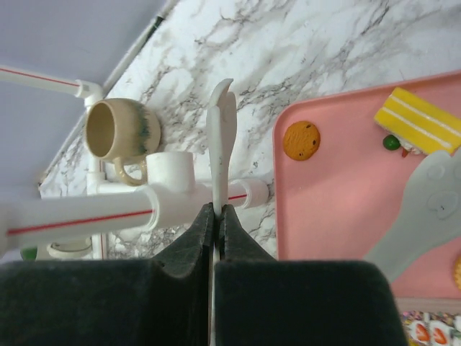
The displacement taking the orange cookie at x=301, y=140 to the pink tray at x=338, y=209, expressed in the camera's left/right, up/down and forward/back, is 1.4 in right, 2.9 in down and 0.7 in back.
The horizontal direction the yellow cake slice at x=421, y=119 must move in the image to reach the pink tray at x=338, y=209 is left.
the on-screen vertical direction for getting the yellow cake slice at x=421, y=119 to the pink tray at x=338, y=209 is down
